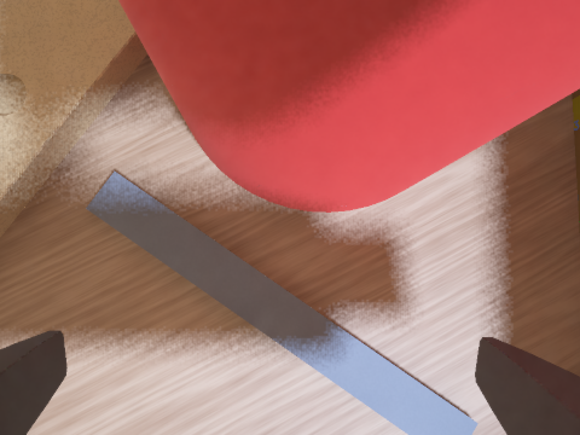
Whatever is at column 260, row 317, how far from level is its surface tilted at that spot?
roughly 0 degrees
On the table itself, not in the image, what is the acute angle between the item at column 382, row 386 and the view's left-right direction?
roughly 34 degrees
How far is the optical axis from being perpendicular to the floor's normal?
roughly 82 degrees
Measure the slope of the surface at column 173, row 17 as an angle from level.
roughly 90 degrees
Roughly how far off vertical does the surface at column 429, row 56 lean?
roughly 0 degrees
